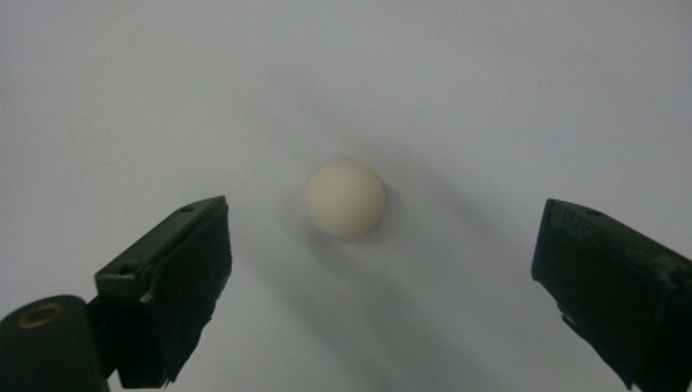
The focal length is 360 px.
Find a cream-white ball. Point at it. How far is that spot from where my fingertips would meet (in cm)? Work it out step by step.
Where the fingertips would meet: pixel (373, 223), depth ≈ 11.2 cm
Cream-white ball: pixel (346, 193), depth ≈ 16.6 cm
Ahead = object depth − fingertip depth = 16.6 − 11.2 = 5.4 cm
Right of the fingertips ≈ -0.8 cm
Down from the fingertips ≈ -1.0 cm
Straight-line distance = √(ahead² + right² + down²) = √(5.4² + (-0.8)² + (-1.0)²) = 5.5 cm
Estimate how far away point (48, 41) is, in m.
0.230
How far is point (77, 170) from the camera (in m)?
0.201
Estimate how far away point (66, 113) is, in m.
0.213
